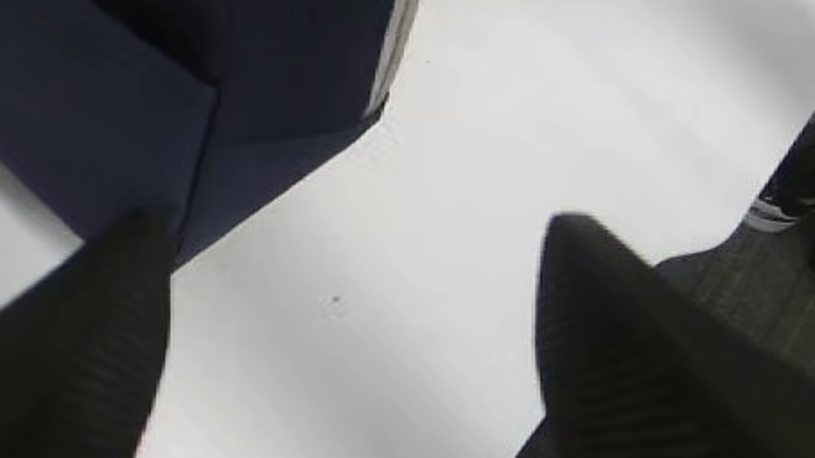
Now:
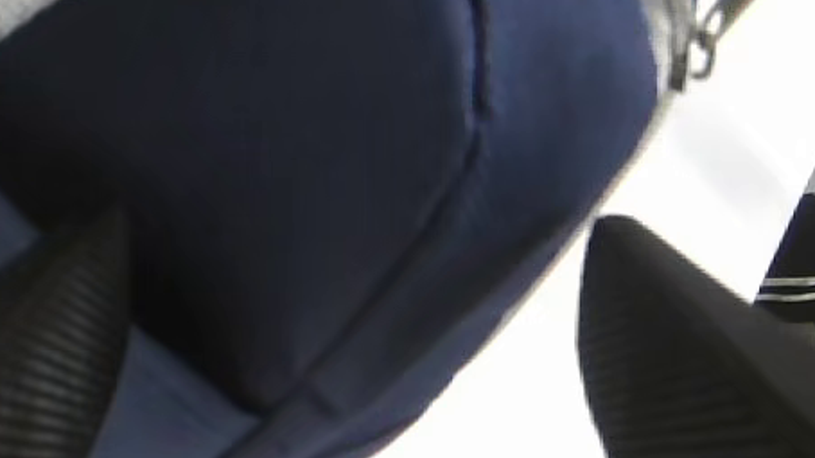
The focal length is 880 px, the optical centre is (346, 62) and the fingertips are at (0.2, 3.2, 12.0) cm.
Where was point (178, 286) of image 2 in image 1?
[172, 16]
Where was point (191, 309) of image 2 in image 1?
[180, 29]
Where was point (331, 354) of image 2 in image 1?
[230, 30]
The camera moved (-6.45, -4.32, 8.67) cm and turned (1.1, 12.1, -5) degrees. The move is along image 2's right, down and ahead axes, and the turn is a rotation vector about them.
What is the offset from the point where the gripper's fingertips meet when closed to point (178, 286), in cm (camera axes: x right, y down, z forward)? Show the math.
Match in image 1: (172, 16)
Lens distortion: small
Corrected for the turn = (172, 16) rotated by (-1.1, -12.1, 5) degrees = (-28, 6)
Disparity in y = 6 - 286 = -280 px
Pixels from centre = 6 - 62 = -56 px
Depth = (focal length * move down - pixels from centre * move ahead) / disparity = (880 * (-4.32) - (-56) * 8.67) / (-280) = (-3801.6 - (-485.52)) / (-280) = -3316.08 / (-280) = 11.8 cm
Right of the camera = (x - centre x) * depth / focal length = (178 - 346) * 11.8 / 880 = -2.3 cm
Down from the camera = (y - centre y) * depth / focal length = (286 - 62) * 11.8 / 880 = 3.0 cm
Offset = (right, down, depth) - fingertips = (-2.3, 3.0, 11.8) - (0.2, 3.2, 12.0) = (-2.5, -0.2, -0.2) cm
Between the fingers? maybe
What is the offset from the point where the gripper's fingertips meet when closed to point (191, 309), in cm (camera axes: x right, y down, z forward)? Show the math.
Match in image 1: (180, 29)
Lens distortion: small
Corrected for the turn = (180, 29) rotated by (-1.1, -12.1, 5) degrees = (-20, 21)
Disparity in y = 21 - 309 = -288 px
Pixels from centre = 21 - 62 = -41 px
Depth = (focal length * move down - pixels from centre * move ahead) / disparity = (880 * (-4.32) - (-41) * 8.67) / (-288) = (-3801.6 - (-355.47)) / (-288) = -3446.13 / (-288) = 12.0 cm
Right of the camera = (x - centre x) * depth / focal length = (191 - 346) * 12.0 / 880 = -2.1 cm
Down from the camera = (y - centre y) * depth / focal length = (309 - 62) * 12.0 / 880 = 3.4 cm
Offset = (right, down, depth) - fingertips = (-2.1, 3.4, 12.0) - (0.2, 3.2, 12.0) = (-2.3, 0.2, 0.0) cm
Between the fingers? maybe
